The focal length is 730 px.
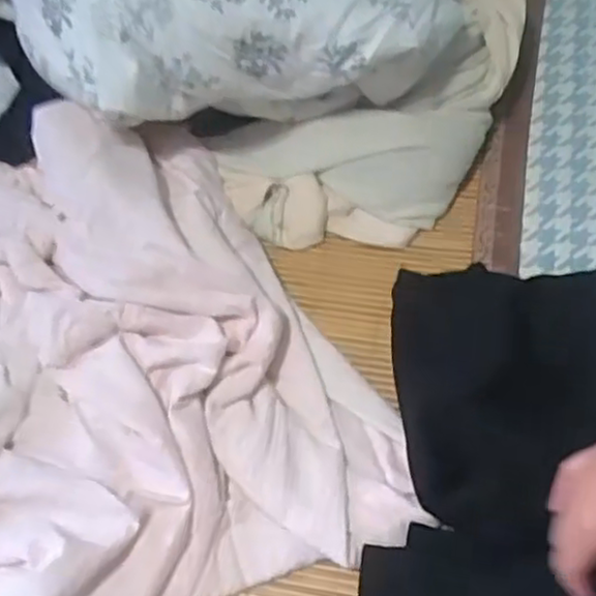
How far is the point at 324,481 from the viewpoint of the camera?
0.702 metres

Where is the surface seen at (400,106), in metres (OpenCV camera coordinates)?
(0.125, -0.232, 0.875)

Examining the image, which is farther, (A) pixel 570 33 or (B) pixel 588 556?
(A) pixel 570 33

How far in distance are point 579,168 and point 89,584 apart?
0.694m

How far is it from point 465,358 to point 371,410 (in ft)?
0.373

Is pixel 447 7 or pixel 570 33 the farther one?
pixel 570 33

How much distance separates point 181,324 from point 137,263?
8.2cm

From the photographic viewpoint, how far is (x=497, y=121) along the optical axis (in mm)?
932

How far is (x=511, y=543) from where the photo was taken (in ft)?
2.064

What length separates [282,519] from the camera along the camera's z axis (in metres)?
0.693

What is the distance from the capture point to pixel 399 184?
871 millimetres

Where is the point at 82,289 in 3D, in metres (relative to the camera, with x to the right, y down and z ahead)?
(-0.228, -0.010, 0.815)

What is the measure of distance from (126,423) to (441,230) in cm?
41.1

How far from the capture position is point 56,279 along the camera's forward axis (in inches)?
32.69

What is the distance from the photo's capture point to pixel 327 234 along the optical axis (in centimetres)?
88.2

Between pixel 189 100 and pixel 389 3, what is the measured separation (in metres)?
0.246

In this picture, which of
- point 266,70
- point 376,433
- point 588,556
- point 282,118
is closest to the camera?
point 588,556

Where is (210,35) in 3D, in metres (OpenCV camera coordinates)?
(-0.091, -0.278, 0.789)

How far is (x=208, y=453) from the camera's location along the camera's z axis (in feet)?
2.358

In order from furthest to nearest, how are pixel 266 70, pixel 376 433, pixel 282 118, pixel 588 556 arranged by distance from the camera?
pixel 282 118, pixel 266 70, pixel 376 433, pixel 588 556

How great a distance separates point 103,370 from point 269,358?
169 millimetres

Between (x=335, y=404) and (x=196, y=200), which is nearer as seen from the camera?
(x=335, y=404)

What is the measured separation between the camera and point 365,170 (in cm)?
88.2
